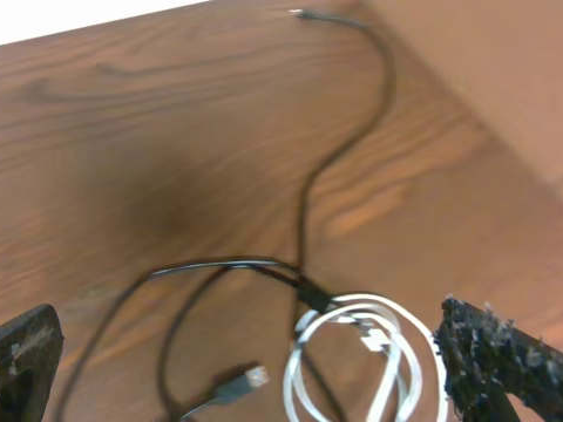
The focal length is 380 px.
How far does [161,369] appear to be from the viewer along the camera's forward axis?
0.275m

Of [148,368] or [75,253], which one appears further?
[75,253]

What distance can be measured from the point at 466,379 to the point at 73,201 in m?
0.328

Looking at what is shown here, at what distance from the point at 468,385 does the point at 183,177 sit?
12.26 inches

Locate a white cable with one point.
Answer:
(364, 353)

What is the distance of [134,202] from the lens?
335mm

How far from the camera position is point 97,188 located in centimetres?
33.3

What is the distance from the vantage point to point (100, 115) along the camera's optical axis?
37.1 centimetres

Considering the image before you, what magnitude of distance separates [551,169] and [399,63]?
21.9cm

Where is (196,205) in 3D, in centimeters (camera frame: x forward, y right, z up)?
(34.8, -7.9, 0.5)

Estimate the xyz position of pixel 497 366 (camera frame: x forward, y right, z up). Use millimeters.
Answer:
(77, 41, -30)

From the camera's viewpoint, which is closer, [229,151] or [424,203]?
[229,151]

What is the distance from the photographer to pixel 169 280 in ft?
1.013

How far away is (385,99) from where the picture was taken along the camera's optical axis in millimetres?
479

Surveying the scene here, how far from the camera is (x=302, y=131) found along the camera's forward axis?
0.421m

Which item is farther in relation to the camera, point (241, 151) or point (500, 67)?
point (500, 67)

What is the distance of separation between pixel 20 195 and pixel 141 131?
0.412 ft

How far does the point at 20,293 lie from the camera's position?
275 mm

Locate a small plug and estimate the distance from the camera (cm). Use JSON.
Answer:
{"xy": [249, 378], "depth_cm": 28.3}
